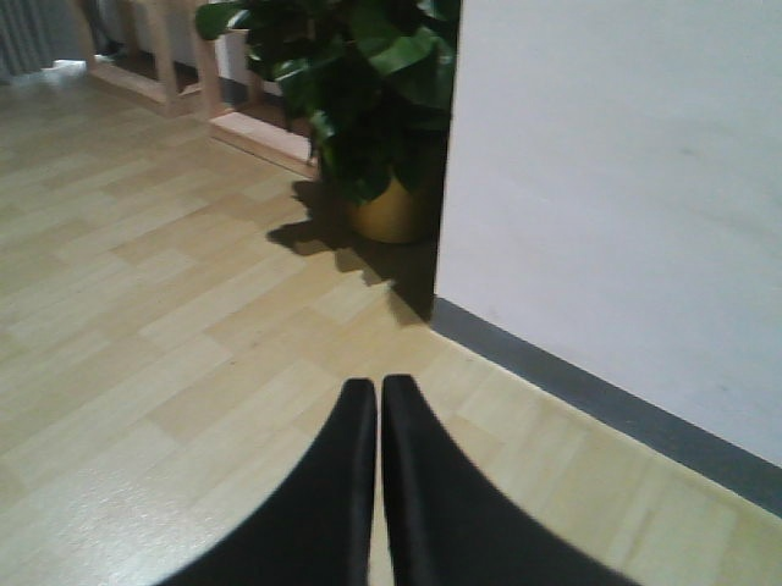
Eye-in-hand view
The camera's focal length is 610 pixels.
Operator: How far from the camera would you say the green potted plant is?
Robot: Approximately 144.1 centimeters.
